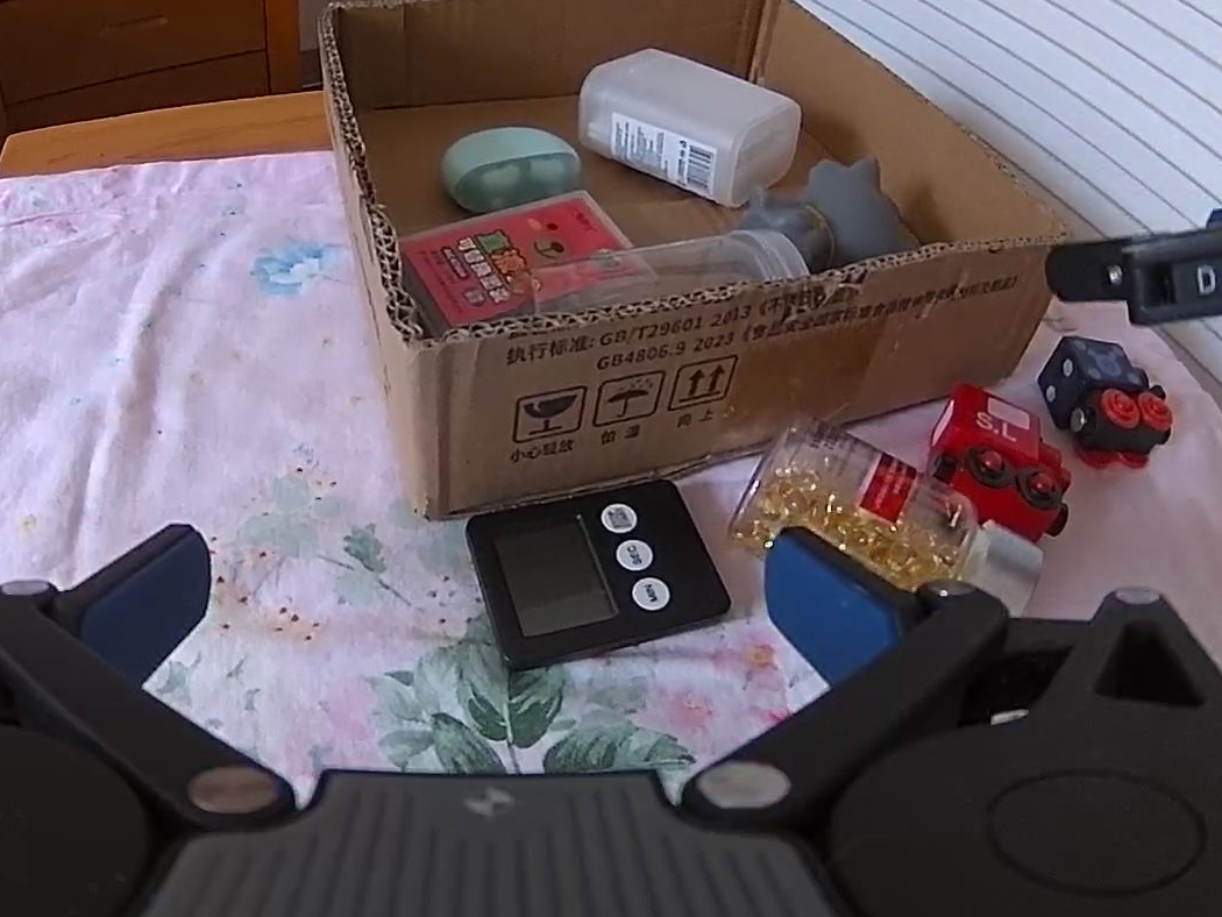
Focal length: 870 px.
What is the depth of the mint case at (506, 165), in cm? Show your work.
Actual size ≈ 5.9 cm
Opposite edges: (441, 181), (575, 150)
Size in the image = √((575 − 441)² + (181 − 150)²) = 138 px
Distance from the camera = focal length × actual size ÷ size in the image = 870 × 5.9 ÷ 138 = 37.2 cm
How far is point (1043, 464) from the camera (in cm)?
25.9
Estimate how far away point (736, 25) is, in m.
0.454
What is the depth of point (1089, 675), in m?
0.065
